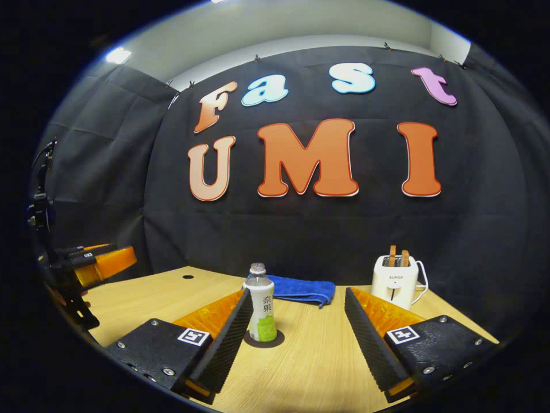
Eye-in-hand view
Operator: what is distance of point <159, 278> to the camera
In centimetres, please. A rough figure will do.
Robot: about 65 cm
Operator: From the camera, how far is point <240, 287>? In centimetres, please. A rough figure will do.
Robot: about 63 cm
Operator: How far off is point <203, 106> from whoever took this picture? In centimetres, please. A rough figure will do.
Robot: about 94 cm
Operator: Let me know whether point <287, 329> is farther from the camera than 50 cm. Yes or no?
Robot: no
